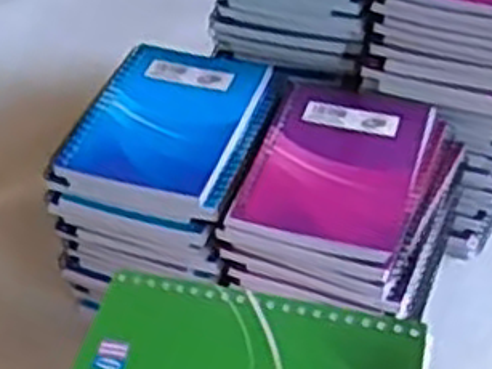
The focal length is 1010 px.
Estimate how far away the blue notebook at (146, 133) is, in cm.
55.6
